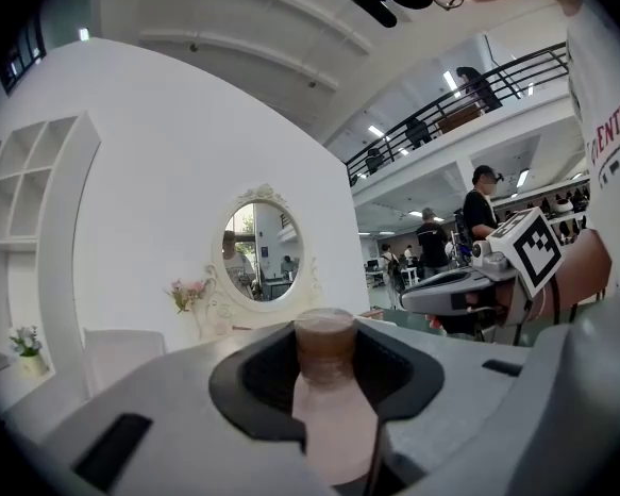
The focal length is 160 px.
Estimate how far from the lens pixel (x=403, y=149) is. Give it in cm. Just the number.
269.1
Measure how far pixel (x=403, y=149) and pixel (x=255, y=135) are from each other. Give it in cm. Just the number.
315.9
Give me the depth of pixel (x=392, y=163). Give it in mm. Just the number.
2727
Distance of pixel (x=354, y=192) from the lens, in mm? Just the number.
3720
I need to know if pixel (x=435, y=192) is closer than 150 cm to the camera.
Nope
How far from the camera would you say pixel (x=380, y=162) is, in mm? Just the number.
3218
